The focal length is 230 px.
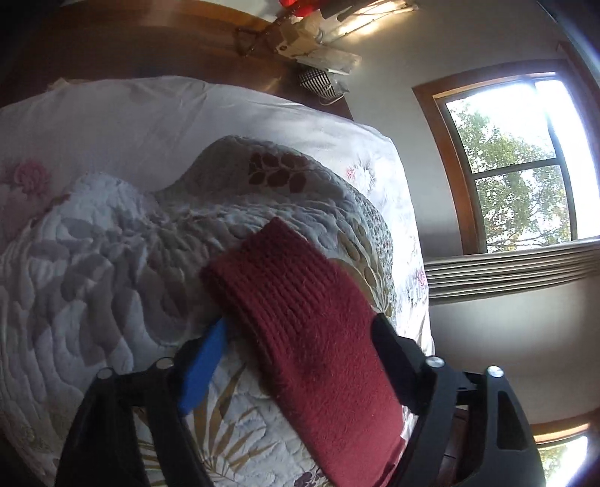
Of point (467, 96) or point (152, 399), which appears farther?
point (467, 96)

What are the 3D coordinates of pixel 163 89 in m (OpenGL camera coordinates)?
(-0.287, 0.349, -0.323)

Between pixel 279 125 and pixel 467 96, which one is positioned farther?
pixel 467 96

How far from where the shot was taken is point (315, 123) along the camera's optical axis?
0.629 meters

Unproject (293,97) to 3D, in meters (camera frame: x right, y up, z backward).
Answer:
(-0.057, 1.291, -1.557)

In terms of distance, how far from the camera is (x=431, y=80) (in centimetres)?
123.5

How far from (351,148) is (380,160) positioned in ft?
0.798

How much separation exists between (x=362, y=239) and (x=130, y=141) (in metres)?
0.414

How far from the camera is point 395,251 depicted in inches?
35.34

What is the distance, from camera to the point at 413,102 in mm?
1410

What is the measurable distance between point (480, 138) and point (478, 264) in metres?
1.021

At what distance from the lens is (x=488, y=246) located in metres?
1.424

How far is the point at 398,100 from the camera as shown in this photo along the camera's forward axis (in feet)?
4.858

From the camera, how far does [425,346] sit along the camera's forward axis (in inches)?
40.97

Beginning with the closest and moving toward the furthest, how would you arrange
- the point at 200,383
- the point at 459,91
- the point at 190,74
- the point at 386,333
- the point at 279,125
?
the point at 200,383 < the point at 386,333 < the point at 279,125 < the point at 190,74 < the point at 459,91

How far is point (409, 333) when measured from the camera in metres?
0.918

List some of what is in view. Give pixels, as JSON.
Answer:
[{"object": "long red ribbed-cuff sleeve", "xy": [311, 330]}]

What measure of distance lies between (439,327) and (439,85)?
2.072 meters
